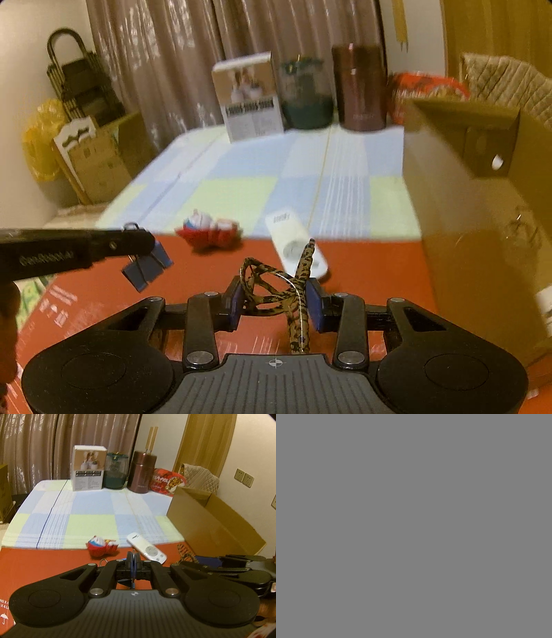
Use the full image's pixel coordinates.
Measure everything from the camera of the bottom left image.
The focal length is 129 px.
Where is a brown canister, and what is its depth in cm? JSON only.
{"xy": [142, 474], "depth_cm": 55.6}
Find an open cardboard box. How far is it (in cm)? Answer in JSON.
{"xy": [207, 527], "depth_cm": 30.5}
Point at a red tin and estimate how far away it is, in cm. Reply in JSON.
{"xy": [165, 480], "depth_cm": 63.0}
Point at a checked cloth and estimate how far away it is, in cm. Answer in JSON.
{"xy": [89, 507], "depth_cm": 42.9}
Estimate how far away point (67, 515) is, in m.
0.367
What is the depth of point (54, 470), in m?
1.111
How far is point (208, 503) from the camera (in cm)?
51.2
